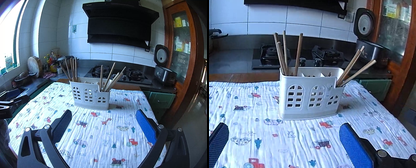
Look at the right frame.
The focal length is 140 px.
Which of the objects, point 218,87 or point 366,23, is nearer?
point 218,87

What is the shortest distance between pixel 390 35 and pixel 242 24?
1.362 metres

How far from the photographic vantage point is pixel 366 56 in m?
1.090

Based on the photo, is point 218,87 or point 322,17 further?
point 322,17

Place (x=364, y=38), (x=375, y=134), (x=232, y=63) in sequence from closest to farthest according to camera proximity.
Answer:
(x=375, y=134), (x=232, y=63), (x=364, y=38)

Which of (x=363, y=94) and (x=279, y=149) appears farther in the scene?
(x=363, y=94)

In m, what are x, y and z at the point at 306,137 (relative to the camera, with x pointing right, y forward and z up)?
(-0.011, 0.342, -0.141)

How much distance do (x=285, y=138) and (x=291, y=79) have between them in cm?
15.2

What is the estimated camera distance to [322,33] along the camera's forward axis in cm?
125.0

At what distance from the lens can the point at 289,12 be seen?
105.7cm

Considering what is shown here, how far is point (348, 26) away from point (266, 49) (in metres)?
0.888

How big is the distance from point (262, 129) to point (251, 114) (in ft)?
0.221

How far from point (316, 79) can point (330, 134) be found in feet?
0.520

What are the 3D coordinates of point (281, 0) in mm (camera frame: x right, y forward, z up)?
(-216, 934, 661)

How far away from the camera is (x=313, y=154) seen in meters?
0.300

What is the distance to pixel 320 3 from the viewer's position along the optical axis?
105.0 centimetres

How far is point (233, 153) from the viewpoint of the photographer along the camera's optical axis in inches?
9.79

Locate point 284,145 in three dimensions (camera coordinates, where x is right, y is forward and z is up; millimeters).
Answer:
(-63, 307, -150)

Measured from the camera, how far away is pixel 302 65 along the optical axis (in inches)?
34.26

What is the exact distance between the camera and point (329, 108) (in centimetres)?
43.0

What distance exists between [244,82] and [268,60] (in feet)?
1.123

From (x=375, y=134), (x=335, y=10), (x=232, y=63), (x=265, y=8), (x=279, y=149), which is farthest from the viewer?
(x=335, y=10)

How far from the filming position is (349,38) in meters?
1.379
